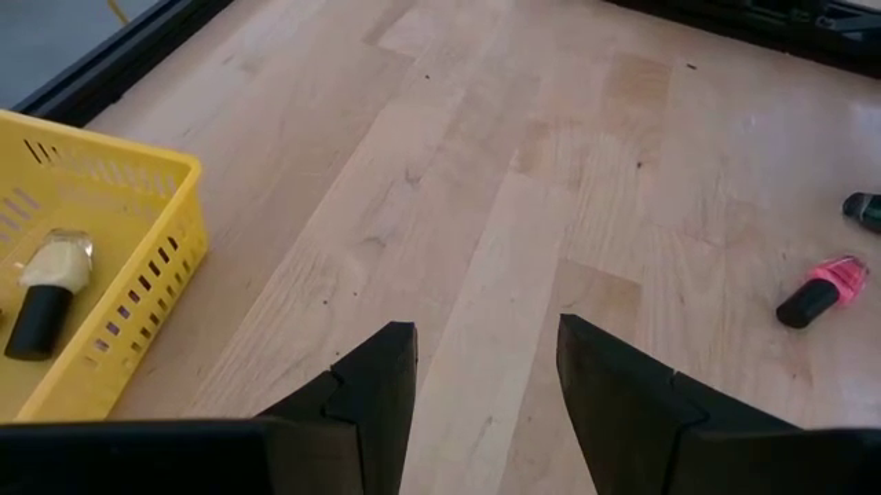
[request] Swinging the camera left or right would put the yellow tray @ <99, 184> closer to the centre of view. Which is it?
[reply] left
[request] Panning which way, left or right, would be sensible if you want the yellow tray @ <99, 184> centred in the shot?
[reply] left
